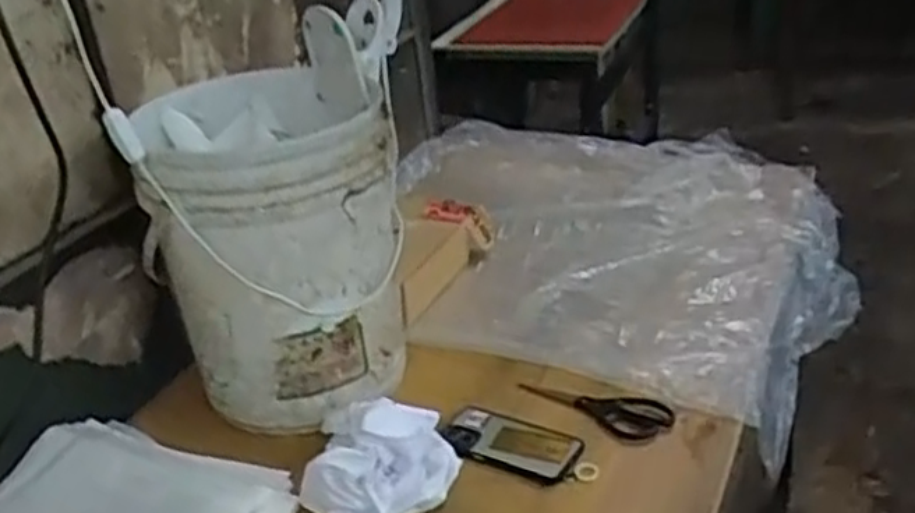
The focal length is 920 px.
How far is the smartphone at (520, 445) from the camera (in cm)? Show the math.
Opposite edges: (442, 426), (574, 468)
Physical size across the line of sight ≈ 15.7 cm
Size in pixels = sqrt((574 - 442)^2 + (468 - 426)^2) = 139 px
Depth = focal length * physical size / size in pixels = 920 * 15.7 / 139 = 103.9 cm
